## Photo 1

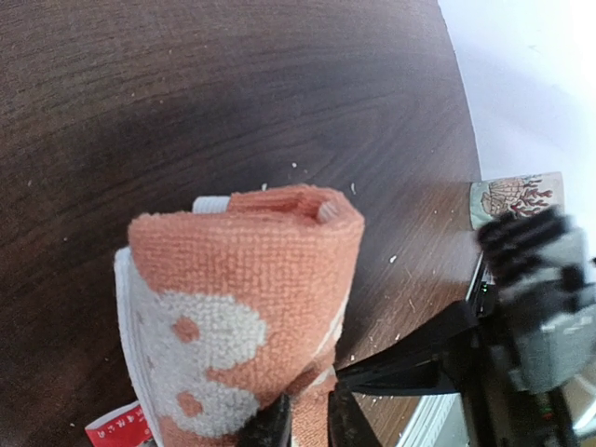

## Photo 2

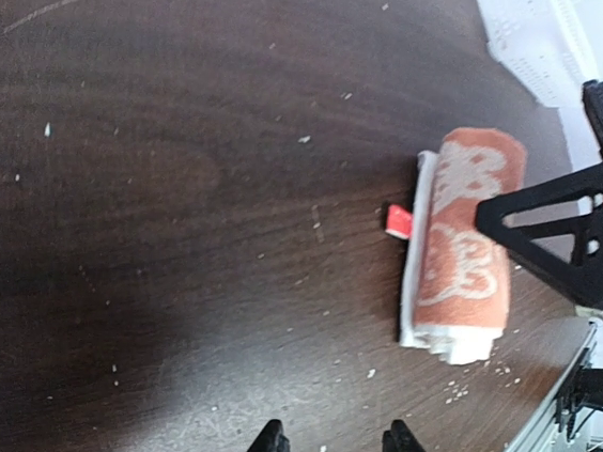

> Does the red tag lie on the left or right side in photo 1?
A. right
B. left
B
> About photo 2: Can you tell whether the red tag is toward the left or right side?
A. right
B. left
A
